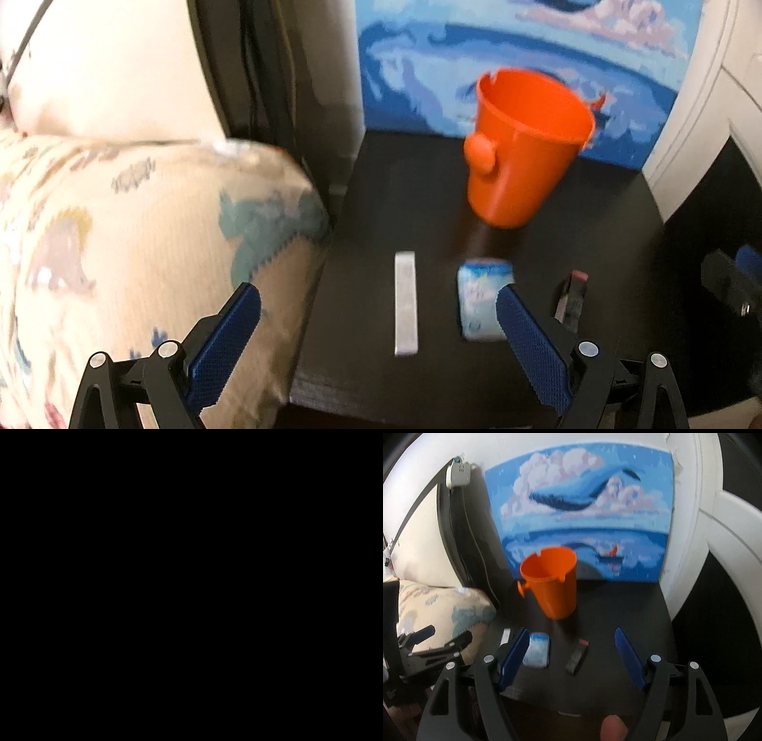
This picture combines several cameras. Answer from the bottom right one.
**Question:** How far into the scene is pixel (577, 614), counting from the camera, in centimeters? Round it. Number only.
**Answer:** 37

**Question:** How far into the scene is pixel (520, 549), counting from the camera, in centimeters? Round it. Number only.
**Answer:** 42

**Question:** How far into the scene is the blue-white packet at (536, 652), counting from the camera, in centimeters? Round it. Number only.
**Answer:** 30

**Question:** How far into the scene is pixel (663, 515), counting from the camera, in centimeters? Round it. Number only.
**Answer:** 28

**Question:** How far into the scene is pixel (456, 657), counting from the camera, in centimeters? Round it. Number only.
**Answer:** 10

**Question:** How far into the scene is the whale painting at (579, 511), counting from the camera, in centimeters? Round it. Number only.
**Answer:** 32

